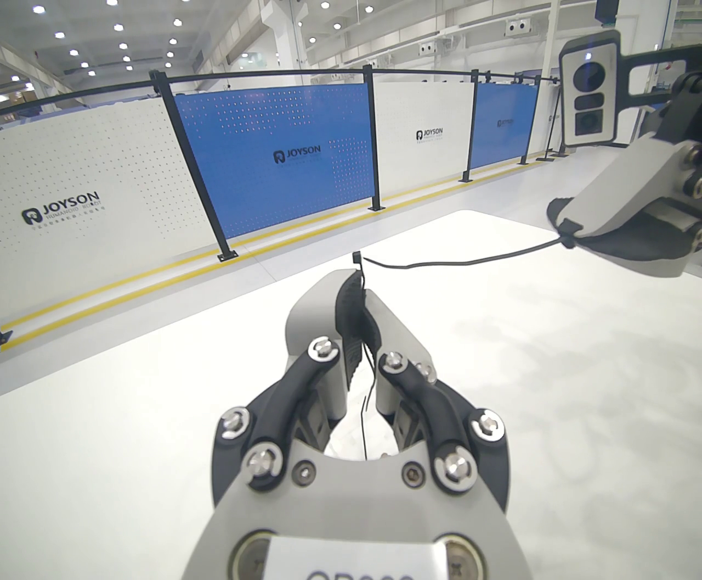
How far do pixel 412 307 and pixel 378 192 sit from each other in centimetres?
232.7

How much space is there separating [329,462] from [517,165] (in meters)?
4.305

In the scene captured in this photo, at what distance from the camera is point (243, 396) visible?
0.944ft

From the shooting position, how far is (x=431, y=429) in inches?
2.66

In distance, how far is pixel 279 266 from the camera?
5.917 feet

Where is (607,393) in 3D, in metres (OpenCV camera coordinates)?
(0.246, 0.103, 0.241)

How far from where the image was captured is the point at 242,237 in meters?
2.092

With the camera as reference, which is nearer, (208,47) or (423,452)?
(423,452)

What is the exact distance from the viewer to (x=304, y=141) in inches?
76.19

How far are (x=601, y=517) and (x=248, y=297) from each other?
0.487 metres

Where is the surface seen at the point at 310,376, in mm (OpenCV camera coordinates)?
(-15, 28, 83)

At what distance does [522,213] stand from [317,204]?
171.7 cm

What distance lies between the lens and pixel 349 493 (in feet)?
0.182

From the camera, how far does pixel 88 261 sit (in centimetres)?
147.6

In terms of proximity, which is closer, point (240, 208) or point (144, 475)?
point (144, 475)

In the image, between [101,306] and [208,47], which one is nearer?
[101,306]

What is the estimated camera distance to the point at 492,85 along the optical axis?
262.2 cm
